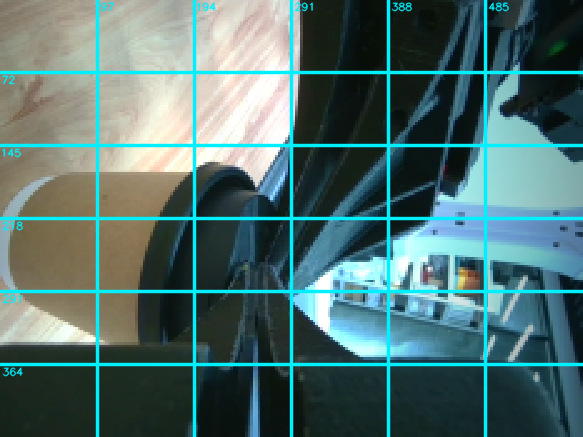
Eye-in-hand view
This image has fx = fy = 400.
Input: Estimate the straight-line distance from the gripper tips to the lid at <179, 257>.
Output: approximately 1.4 inches
